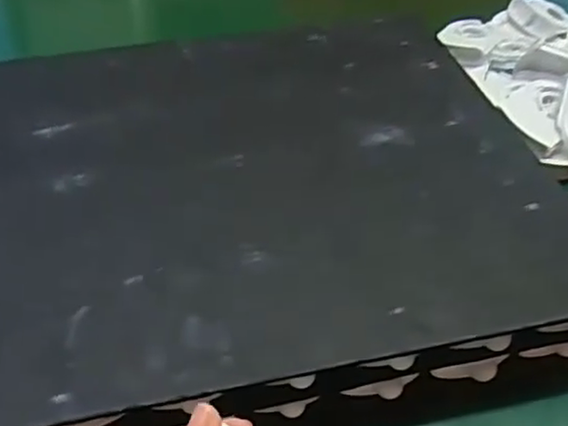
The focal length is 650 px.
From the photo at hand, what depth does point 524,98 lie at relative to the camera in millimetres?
591

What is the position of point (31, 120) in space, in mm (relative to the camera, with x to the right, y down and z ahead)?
(-187, -65, 496)

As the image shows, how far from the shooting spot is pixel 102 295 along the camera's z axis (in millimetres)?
374

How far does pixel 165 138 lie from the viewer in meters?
0.49

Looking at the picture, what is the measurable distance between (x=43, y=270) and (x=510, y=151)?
1.094 ft

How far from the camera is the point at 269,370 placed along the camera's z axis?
0.34 meters

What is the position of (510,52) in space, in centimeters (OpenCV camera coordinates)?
(22.5, -15.3, 68.7)

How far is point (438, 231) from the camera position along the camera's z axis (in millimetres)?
425

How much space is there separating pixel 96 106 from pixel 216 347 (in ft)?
0.83

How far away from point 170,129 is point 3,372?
0.23 metres

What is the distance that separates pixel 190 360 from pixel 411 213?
0.18m

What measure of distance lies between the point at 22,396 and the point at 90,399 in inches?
1.31

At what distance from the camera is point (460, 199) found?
1.469 ft

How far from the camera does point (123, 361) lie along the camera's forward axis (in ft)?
1.11

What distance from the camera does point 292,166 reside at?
1.536 ft

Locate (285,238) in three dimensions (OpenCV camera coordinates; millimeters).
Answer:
(1, 19, 415)

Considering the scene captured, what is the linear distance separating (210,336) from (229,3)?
1.17 meters

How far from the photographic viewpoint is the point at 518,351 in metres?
0.41
